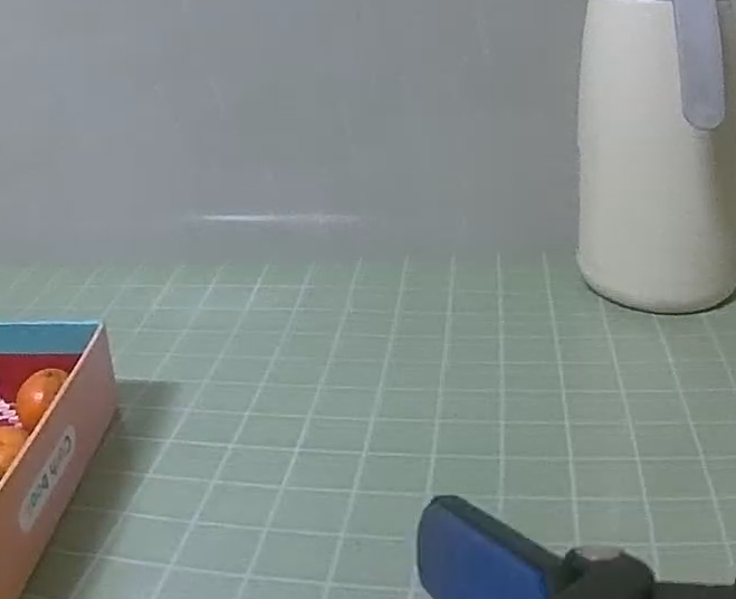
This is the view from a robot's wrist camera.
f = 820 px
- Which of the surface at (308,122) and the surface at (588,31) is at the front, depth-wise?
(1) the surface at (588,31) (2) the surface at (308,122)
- 1
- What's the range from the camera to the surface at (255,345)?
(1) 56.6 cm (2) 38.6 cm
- 1
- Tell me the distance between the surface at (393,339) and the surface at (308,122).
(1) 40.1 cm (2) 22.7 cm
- 2
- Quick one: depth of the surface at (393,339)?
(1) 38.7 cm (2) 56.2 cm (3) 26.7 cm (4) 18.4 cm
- 2
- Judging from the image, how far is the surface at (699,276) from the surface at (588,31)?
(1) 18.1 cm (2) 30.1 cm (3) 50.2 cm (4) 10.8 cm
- 1
